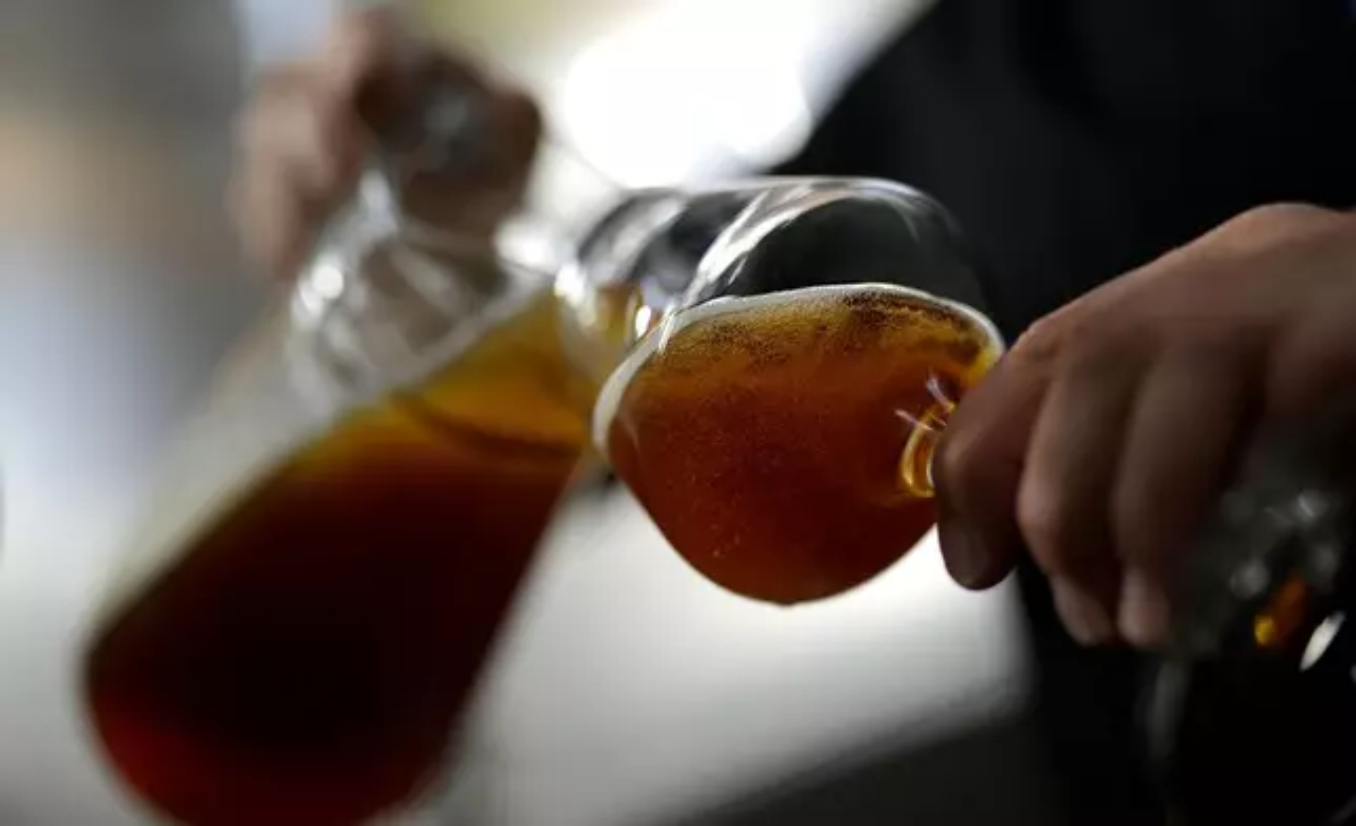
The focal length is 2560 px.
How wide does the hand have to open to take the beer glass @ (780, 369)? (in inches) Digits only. 3.3
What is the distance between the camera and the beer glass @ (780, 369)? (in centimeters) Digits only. 50.7
